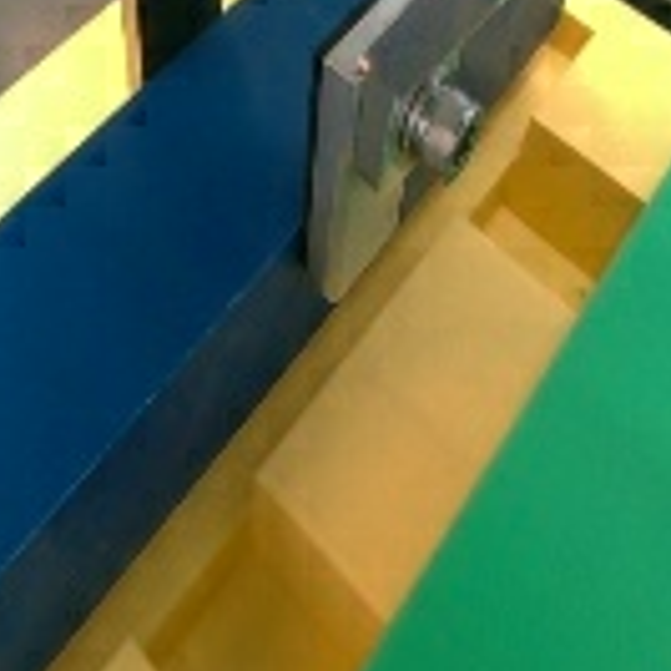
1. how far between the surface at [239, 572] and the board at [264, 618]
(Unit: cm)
0.9 centimeters
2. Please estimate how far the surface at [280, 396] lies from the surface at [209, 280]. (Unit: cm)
4.5 centimeters
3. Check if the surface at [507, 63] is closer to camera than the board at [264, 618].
no
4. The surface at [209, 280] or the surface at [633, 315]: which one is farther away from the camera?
the surface at [633, 315]
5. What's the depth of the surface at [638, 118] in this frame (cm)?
20.7 centimeters
